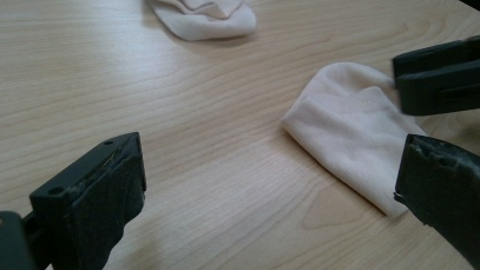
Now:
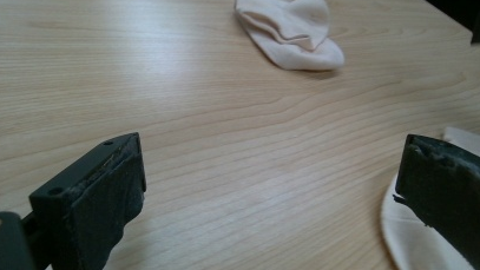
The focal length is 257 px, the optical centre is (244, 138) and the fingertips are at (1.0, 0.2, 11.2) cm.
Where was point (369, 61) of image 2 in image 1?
[295, 23]
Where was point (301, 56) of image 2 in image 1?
[203, 24]
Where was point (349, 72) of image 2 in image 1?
[268, 36]
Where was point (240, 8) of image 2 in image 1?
out of view
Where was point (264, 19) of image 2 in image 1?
out of view
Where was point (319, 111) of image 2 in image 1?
[221, 79]
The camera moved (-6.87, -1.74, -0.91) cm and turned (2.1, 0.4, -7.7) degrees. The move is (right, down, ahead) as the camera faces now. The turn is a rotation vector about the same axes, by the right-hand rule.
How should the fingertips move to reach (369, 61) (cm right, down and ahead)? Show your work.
In image 1: (295, 23)
Lens distortion: small
Without the rotation = (295, 23) rotated by (-2.1, -0.4, 7.7) degrees = (306, 42)
Parallax in x = 306 - 369 = -63 px
Pixels from centre = 306 - 244 = 62 px
Depth = (focal length * move right - pixels from centre * move ahead) / parallax = (257 * (-6.87) - 62 * (-0.91)) / (-63) = (-1765.59 - (-56.42)) / (-63) = -1709.17 / (-63) = 27.1 cm
Right of the camera = (x - centre x) * depth / focal length = (369 - 244) * 27.1 / 257 = 13.2 cm
Down from the camera = (y - centre y) * depth / focal length = (61 - 138) * 27.1 / 257 = -8.1 cm
From the fingertips = (right, down, depth) - fingertips = (13.2, -8.1, 27.1) - (1.0, 0.2, 11.2) = (12.2, -8.3, 15.9) cm
If I closed now, would that point be between the fingertips? no
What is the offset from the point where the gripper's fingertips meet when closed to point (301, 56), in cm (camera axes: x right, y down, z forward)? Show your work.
In image 1: (203, 24)
Lens distortion: small
Without the rotation = (203, 24) rotated by (-2.1, -0.4, 7.7) degrees = (217, 30)
Parallax in x = 217 - 301 = -84 px
Pixels from centre = 217 - 244 = -27 px
Depth = (focal length * move right - pixels from centre * move ahead) / parallax = (257 * (-6.87) - (-27) * (-0.91)) / (-84) = (-1765.59 - 24.57) / (-84) = -1790.16 / (-84) = 21.3 cm
Right of the camera = (x - centre x) * depth / focal length = (301 - 244) * 21.3 / 257 = 4.7 cm
Down from the camera = (y - centre y) * depth / focal length = (56 - 138) * 21.3 / 257 = -6.8 cm
From the fingertips = (right, down, depth) - fingertips = (4.7, -6.8, 21.3) - (1.0, 0.2, 11.2) = (3.7, -7.0, 10.1) cm
If I closed now, would that point be between the fingertips? no
